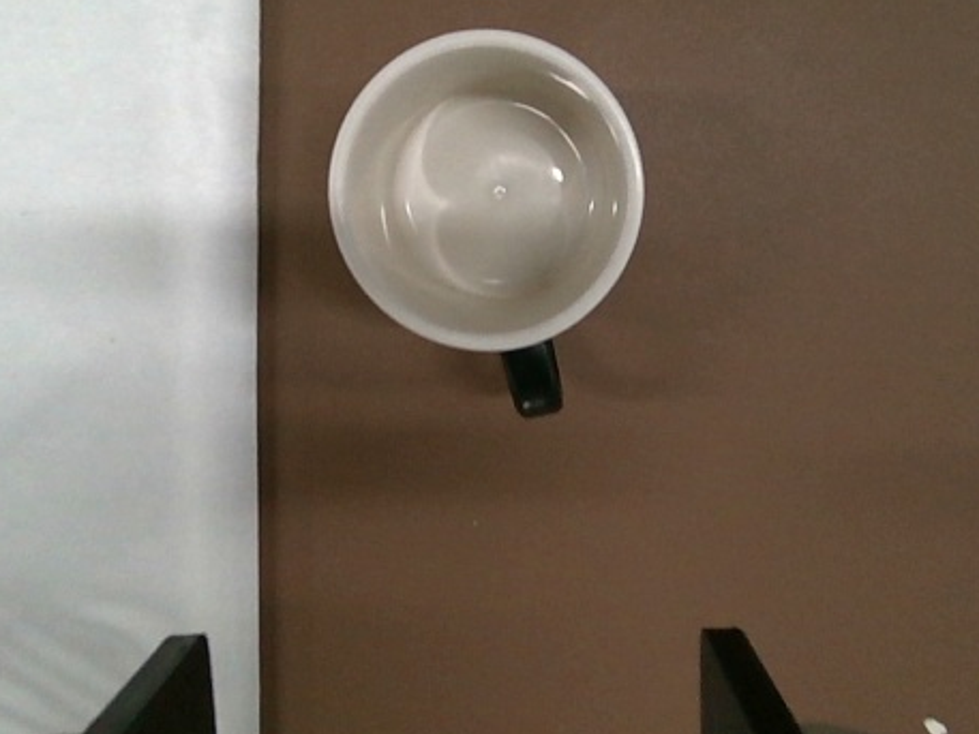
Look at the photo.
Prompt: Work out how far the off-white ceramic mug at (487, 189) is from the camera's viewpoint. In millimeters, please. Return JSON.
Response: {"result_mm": 334}

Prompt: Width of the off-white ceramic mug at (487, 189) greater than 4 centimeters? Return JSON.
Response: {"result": true}

